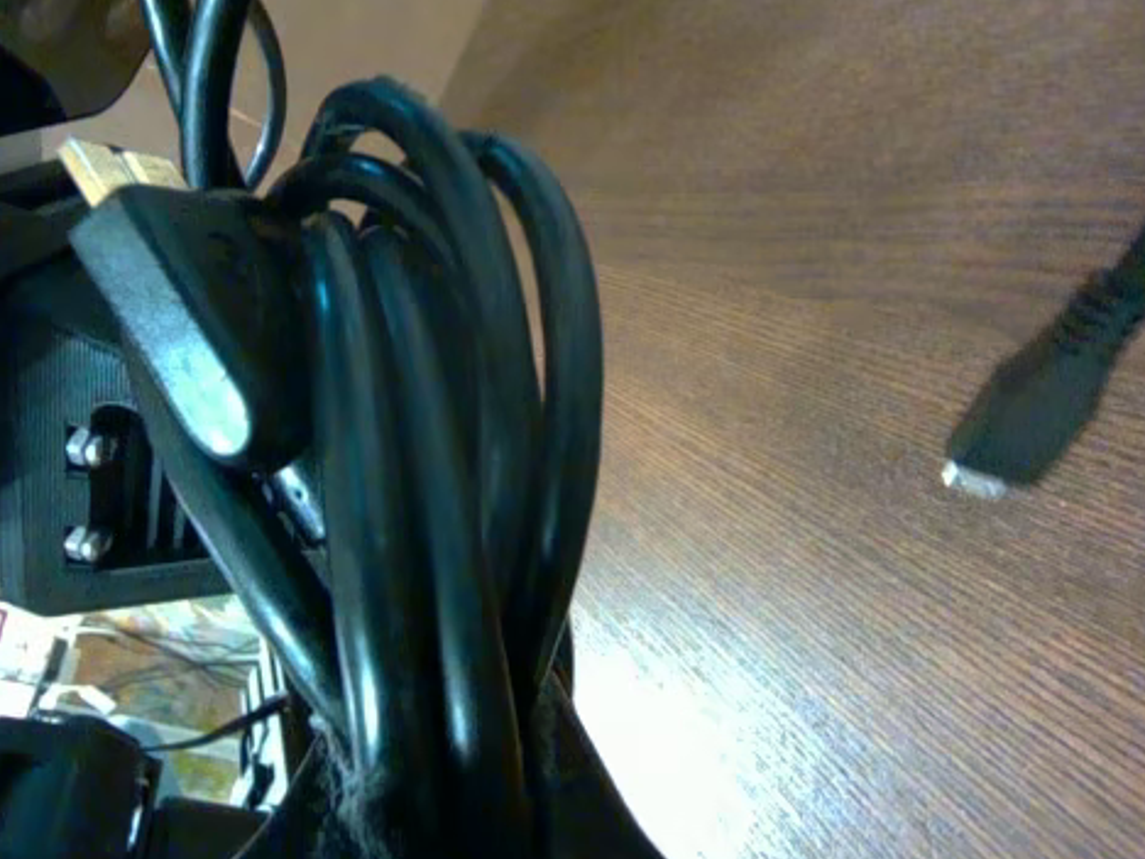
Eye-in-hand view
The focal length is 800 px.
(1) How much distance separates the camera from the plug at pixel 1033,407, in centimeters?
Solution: 18 centimeters
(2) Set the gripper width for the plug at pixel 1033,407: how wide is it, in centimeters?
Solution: 2 centimeters
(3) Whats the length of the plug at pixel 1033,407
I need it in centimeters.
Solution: 6 centimeters
